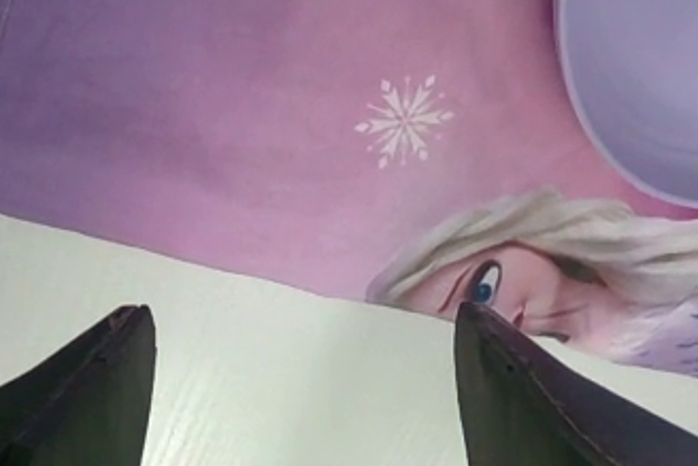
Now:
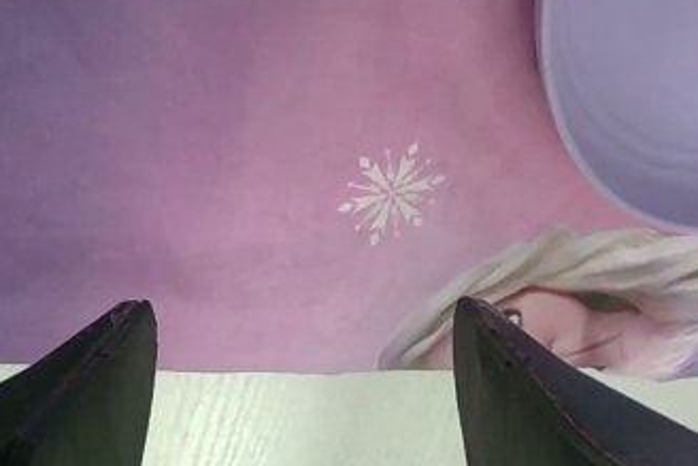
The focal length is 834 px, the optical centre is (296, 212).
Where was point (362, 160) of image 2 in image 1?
[384, 83]
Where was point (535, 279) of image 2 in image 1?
[518, 234]
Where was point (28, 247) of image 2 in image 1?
[75, 106]
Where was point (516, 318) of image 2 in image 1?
[496, 270]
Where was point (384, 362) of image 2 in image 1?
[374, 290]
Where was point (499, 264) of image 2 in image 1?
[488, 212]
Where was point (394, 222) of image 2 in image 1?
[403, 150]
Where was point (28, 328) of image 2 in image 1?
[62, 185]
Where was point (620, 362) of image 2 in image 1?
[584, 335]
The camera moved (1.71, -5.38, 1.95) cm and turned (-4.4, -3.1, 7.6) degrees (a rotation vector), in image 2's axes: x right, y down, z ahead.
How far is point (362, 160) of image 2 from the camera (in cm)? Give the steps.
In image 1: (384, 83)
Lens distortion: small
Corrected for the turn = (384, 83) rotated by (4.4, 3.1, -7.6) degrees = (409, 2)
Parallax in y = 2 - 160 = -158 px
Pixels from centre = 2 - 212 = -210 px
Depth = (focal length * move down - pixels from centre * move ahead) / parallax = (834 * (-5.38) - (-210) * 1.95) / (-158) = (-4486.92 - (-409.5)) / (-158) = -4077.42 / (-158) = 25.8 cm
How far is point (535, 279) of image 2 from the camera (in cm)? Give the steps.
In image 1: (518, 234)
Lens distortion: small
Corrected for the turn = (518, 234) rotated by (4.4, 3.1, -7.6) degrees = (564, 137)
Parallax in y = 137 - 279 = -142 px
Pixels from centre = 137 - 212 = -75 px
Depth = (focal length * move down - pixels from centre * move ahead) / parallax = (834 * (-5.38) - (-75) * 1.95) / (-142) = (-4486.92 - (-146.25)) / (-142) = -4340.67 / (-142) = 30.6 cm
